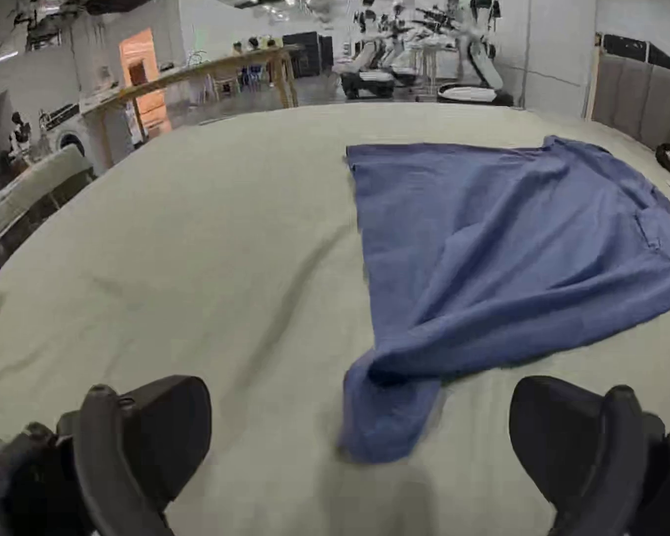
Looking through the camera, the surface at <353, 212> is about 13 in away.
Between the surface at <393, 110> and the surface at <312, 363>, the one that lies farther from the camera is the surface at <393, 110>.
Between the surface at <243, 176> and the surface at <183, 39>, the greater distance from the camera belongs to the surface at <183, 39>.
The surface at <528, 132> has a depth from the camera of 23 in.
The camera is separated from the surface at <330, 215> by 13 in.
